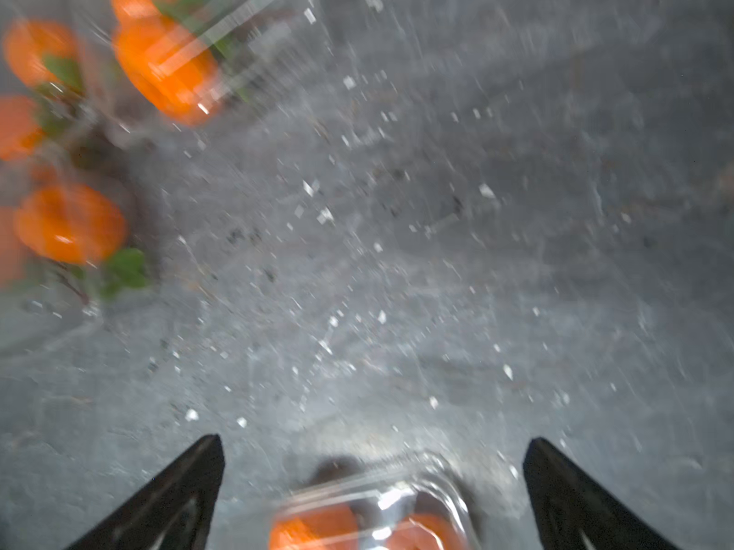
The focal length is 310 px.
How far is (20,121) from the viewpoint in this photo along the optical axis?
247mm

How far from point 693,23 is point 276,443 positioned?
0.357 m

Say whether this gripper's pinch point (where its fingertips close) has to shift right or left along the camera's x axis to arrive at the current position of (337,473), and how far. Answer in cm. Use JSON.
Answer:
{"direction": "left", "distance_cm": 2.5}

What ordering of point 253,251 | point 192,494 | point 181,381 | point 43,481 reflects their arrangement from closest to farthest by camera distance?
point 192,494, point 253,251, point 181,381, point 43,481

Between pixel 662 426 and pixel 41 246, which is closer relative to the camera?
pixel 662 426

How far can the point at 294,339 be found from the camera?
23.6cm

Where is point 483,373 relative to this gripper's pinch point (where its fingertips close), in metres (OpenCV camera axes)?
(0.069, 0.007, 0.097)

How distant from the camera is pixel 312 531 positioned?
20.4 cm

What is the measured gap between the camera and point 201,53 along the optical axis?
0.654 feet

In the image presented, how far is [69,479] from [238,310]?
0.263 meters

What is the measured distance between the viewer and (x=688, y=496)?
15.8 centimetres

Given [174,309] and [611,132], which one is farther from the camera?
[174,309]

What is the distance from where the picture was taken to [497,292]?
0.190 metres

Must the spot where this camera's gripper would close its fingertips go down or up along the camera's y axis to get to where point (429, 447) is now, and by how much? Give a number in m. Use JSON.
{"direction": "down", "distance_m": 0.056}

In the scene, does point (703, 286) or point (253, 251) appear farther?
point (253, 251)

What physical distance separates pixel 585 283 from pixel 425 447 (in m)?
0.139

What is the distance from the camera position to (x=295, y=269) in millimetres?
237

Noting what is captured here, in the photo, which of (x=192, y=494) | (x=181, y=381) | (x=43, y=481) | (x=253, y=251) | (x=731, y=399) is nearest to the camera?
(x=192, y=494)

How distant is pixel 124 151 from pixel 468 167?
1.026 feet

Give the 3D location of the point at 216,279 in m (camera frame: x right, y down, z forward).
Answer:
(-0.125, 0.003, 0.261)

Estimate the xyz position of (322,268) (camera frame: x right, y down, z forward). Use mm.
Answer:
(-33, -4, 229)

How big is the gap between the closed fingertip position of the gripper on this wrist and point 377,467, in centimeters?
14.0

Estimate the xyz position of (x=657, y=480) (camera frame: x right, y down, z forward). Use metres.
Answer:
(0.159, 0.104, 0.162)

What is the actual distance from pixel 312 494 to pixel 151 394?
17.0 cm

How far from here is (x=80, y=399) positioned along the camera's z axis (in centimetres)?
31.6

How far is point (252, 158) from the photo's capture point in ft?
0.820

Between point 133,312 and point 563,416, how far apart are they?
35.2 cm
